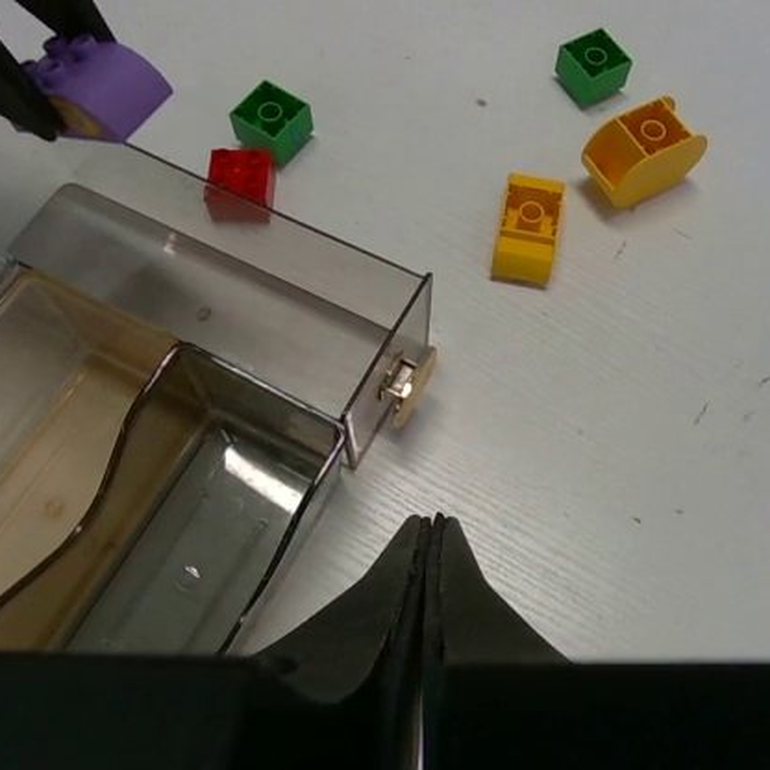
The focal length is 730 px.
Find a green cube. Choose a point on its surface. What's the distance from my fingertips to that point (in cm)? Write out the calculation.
Where the fingertips would meet: at (432, 535), depth: about 14.9 cm
Green cube: at (593, 69), depth: about 42.9 cm
Ahead = object depth - fingertip depth = 42.9 - 14.9 = 28.0 cm
Right of the fingertips: about 8.4 cm
Down from the fingertips: about -24.7 cm
Distance = sqrt(ahead^2 + right^2 + down^2) = sqrt(28.0^2 + 8.4^2 + (-24.7)^2) = 38.3 cm
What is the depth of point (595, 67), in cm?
42.8
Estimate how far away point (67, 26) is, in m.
0.264
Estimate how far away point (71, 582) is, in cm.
30.4
